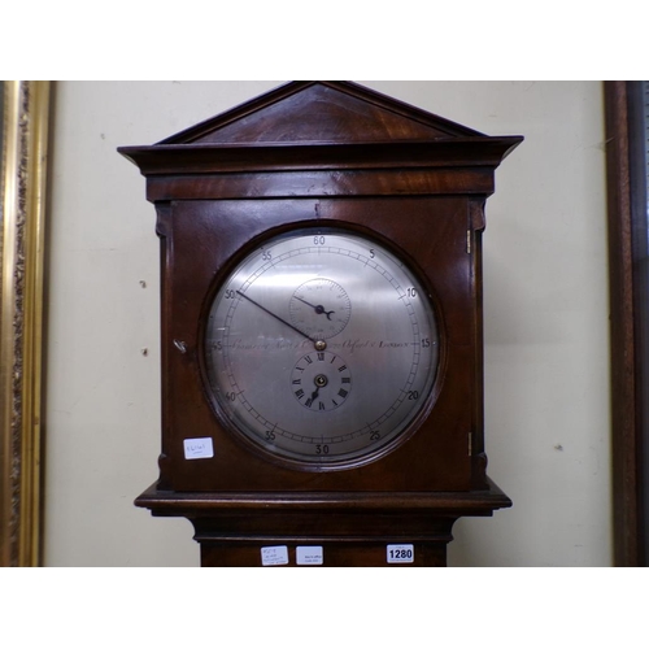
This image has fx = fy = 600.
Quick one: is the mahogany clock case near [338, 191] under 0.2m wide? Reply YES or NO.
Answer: NO
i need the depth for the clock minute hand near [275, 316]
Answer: 0.778m
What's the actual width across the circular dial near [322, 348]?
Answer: 0.304m
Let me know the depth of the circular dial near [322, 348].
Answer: 0.772m
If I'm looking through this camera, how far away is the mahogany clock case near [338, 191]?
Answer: 0.770m
